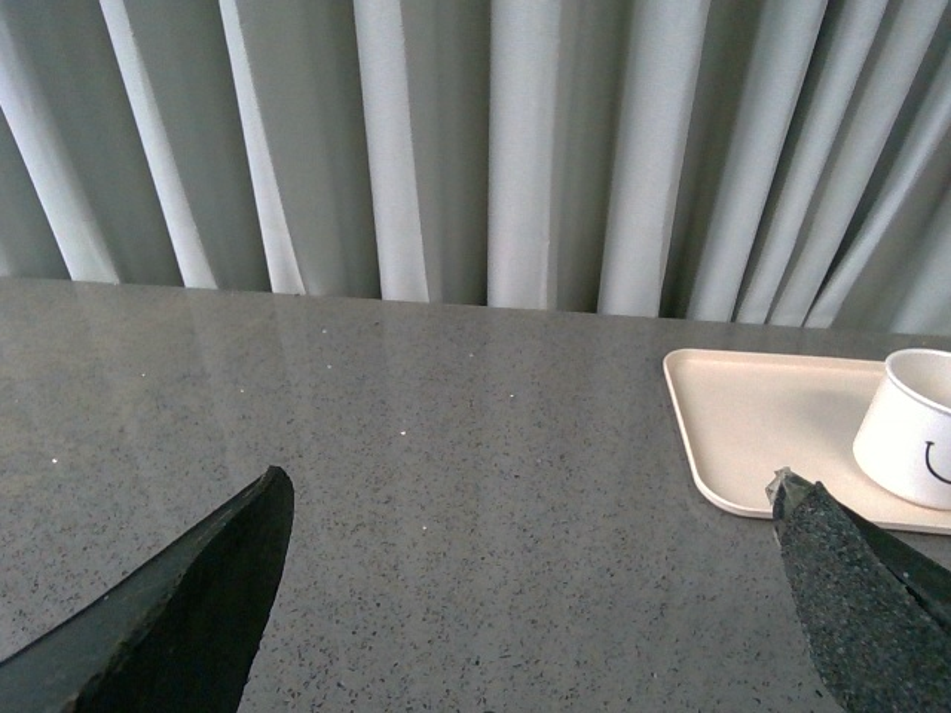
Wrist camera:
Prompt: How far apart are the jaw tips and the mug?
A: 40.4 cm
B: 74.2 cm
C: 136.1 cm
Response: A

